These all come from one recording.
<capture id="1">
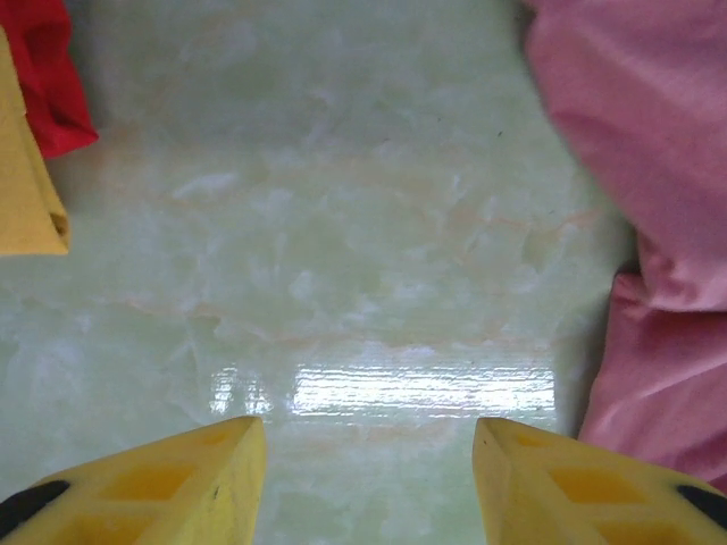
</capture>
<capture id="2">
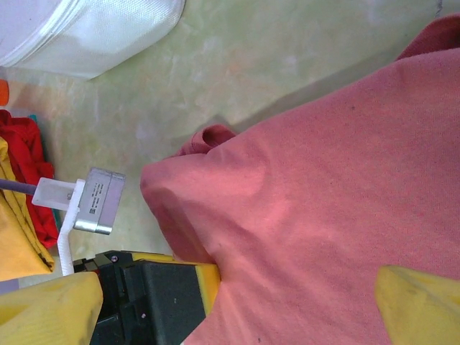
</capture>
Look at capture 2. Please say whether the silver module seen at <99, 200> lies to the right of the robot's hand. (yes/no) No.
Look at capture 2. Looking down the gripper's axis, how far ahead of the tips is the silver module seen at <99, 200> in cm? About 8.5 cm.
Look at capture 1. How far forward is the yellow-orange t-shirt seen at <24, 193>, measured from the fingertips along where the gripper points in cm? About 7.7 cm.
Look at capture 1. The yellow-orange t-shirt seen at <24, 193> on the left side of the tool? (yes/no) Yes.
